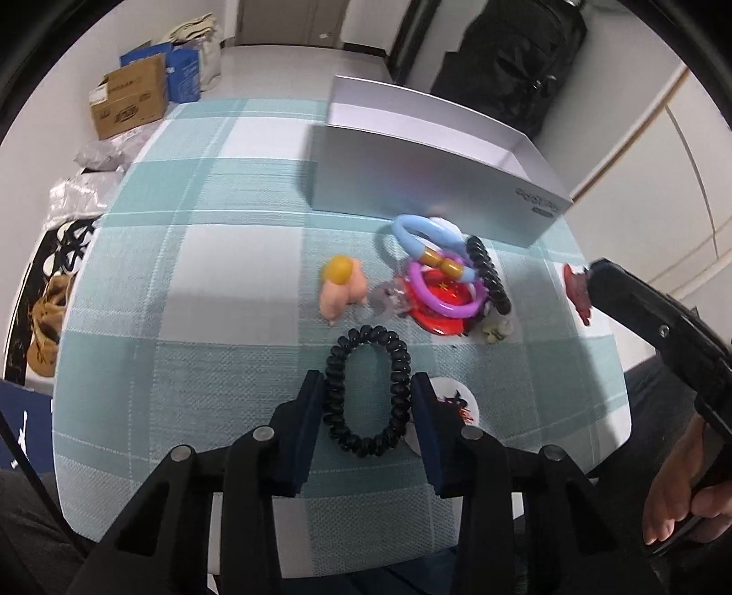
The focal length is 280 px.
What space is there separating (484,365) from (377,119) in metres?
0.206

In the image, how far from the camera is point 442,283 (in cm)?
15.9

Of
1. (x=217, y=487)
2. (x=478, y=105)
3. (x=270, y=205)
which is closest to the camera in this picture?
(x=217, y=487)

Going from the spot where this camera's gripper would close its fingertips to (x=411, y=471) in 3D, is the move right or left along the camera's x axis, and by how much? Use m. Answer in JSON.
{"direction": "right", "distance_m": 0.022}

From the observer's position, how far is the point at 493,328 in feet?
0.522

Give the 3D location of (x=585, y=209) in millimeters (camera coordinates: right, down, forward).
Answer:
(422, -197, 391)

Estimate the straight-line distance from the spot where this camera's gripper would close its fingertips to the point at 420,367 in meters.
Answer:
0.032

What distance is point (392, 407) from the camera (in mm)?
124

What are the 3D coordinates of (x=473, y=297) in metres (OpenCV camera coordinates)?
(0.064, -0.009, 0.158)

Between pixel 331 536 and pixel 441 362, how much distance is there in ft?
0.346

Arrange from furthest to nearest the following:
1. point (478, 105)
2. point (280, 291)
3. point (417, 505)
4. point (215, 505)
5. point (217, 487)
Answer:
1. point (478, 105)
2. point (280, 291)
3. point (417, 505)
4. point (215, 505)
5. point (217, 487)

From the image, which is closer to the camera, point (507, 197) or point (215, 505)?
point (215, 505)

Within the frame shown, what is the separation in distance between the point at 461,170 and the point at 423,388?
124 millimetres

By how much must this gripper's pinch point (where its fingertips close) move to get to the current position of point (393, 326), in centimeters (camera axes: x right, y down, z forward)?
(1.5, -2.7, 1.9)

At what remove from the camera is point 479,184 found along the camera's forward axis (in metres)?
0.153

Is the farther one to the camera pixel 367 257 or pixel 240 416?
pixel 367 257

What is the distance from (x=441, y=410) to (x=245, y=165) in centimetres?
20.4

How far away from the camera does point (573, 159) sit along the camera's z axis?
33.7 centimetres

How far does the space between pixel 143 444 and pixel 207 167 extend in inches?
7.39

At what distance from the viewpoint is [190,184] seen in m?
0.157

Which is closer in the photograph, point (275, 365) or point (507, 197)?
point (275, 365)

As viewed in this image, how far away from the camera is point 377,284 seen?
15.8 cm

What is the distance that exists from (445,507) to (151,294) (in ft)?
0.625

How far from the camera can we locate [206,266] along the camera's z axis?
0.137 m

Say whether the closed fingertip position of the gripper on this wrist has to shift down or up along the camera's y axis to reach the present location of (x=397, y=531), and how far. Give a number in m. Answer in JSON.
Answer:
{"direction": "down", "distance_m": 0.068}

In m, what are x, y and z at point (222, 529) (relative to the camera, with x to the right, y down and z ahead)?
(-0.030, 0.046, 0.040)

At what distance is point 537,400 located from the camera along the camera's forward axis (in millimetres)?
152
